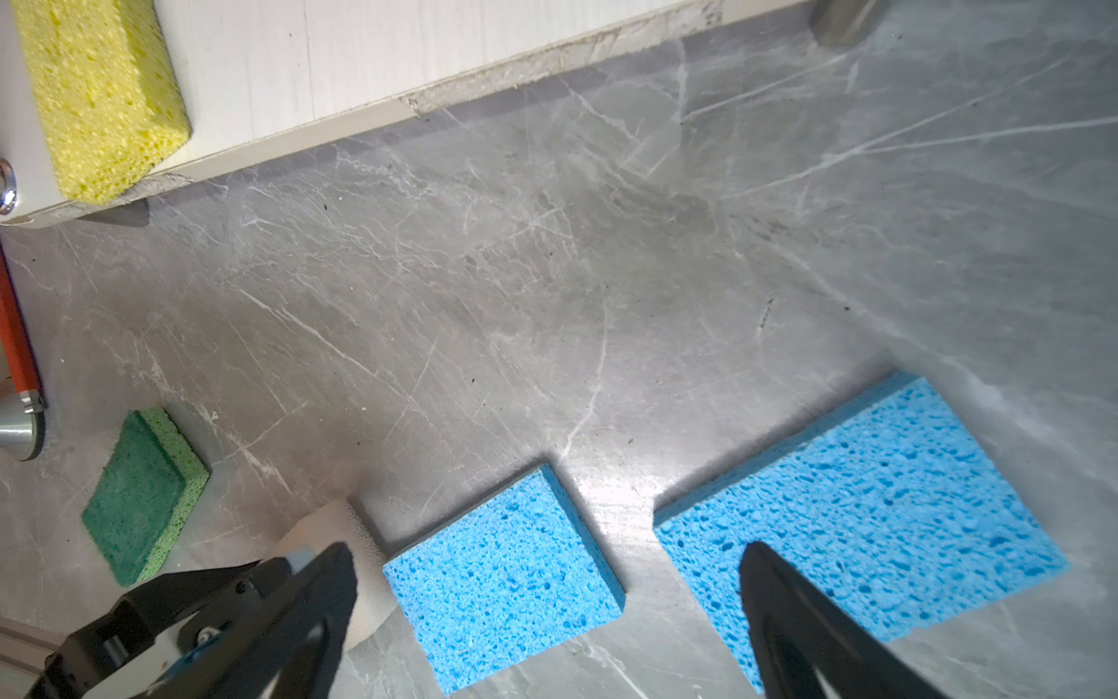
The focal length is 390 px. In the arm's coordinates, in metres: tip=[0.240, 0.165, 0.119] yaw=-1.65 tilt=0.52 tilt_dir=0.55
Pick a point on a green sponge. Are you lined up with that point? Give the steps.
Green sponge: at (145, 497)
Where the gripper would land: (618, 437)
Gap right in the picture: about -0.341 m
Gap up in the picture: about -0.069 m
Picture right, in the arm's axes = (cos(yaw), sin(yaw)) = (cos(-1.65), sin(-1.65)) = (-0.079, -0.997)
Picture up, in the arm's axes = (-sin(yaw), cos(yaw)) = (0.997, -0.079)
Move = gap right * picture right + gap up * picture up = -0.341 * (-0.079, -0.997) + (-0.069) * (0.997, -0.079) = (-0.042, 0.345) m
Target = tip + move = (0.240, 0.165) + (-0.042, 0.345) = (0.198, 0.510) m
Distance to move = sqrt((-0.042)^2 + 0.345^2) = 0.348 m
Lined up (within 0.02 m)? 0.348 >= 0.02, so no
